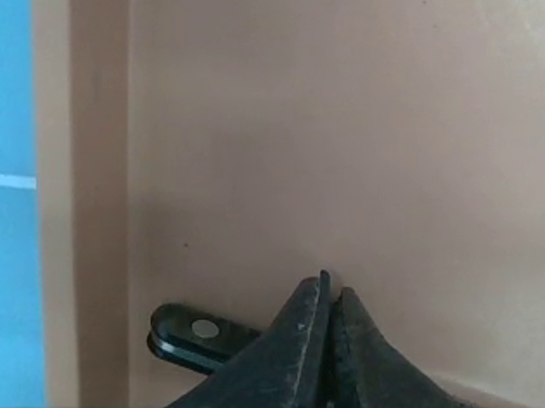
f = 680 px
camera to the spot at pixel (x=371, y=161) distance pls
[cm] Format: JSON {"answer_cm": 14.2}
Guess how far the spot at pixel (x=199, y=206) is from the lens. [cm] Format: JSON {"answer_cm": 15.1}
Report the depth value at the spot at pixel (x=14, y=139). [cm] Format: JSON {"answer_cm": 17.1}
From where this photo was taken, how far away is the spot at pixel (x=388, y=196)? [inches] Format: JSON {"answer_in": 5.6}
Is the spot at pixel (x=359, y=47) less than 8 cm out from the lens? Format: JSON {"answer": false}
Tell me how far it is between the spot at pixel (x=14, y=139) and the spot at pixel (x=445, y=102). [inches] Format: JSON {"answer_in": 4.1}
